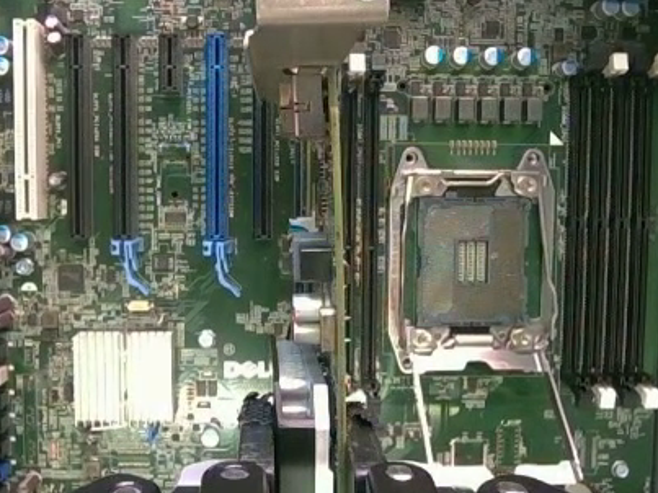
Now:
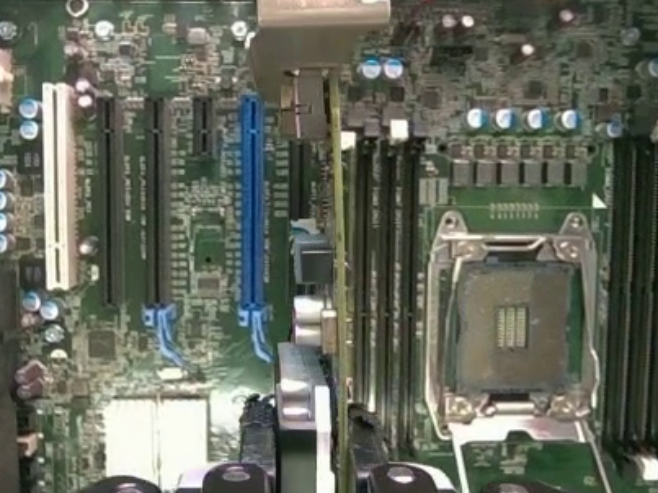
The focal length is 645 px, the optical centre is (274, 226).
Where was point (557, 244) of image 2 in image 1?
[515, 179]
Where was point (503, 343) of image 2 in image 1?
[464, 277]
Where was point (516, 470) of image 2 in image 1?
[477, 405]
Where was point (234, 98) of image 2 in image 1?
[199, 37]
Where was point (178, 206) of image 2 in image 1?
[146, 142]
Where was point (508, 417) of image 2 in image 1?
[468, 348]
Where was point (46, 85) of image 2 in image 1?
[16, 21]
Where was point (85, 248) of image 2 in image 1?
[54, 181]
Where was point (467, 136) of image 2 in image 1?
[426, 74]
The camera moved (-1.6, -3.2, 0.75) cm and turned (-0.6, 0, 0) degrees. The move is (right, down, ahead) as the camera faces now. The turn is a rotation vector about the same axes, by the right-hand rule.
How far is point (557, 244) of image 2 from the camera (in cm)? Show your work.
Same point in image 1: (515, 179)
Lens distortion: small
Without the rotation = (515, 179) rotated by (0.6, 0, 0) degrees = (515, 172)
Parallax in y = 172 − 244 = -72 px
Pixels from centre = 172 − 226 = -54 px
Depth = (focal length × move down − pixels from centre × move ahead) ÷ parallax = (645 × (-3.2) − (-54) × 0.75) ÷ (-72) = (-2064 − (-40.5)) ÷ (-72) = -2023.5 ÷ (-72) = 28.1 cm
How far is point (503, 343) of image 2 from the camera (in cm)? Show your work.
Same point in image 1: (464, 277)
Lens distortion: small
Without the rotation = (464, 277) rotated by (0.6, 0, 0) degrees = (464, 270)
Parallax in y = 270 − 343 = -73 px
Pixels from centre = 270 − 226 = 44 px
Depth = (focal length × move down − pixels from centre × move ahead) ÷ parallax = (645 × (-3.2) − 44 × 0.75) ÷ (-73) = (-2064 − 33) ÷ (-73) = -2097 ÷ (-73) = 28.7 cm
